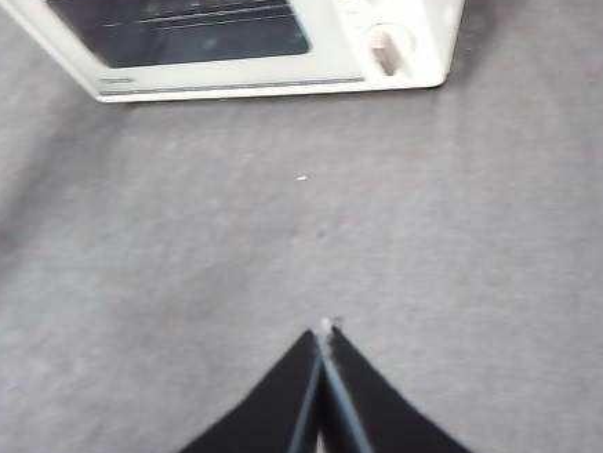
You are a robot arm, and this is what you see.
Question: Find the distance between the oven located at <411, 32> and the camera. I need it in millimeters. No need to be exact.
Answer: 442 mm.

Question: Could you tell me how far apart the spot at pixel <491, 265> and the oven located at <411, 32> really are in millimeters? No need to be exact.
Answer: 175 mm.

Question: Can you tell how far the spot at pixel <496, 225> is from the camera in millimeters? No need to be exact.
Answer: 437 mm.

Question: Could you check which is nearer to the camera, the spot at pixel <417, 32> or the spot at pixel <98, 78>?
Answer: The spot at pixel <417, 32>.

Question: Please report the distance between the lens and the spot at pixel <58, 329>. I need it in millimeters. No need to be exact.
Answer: 547 mm.

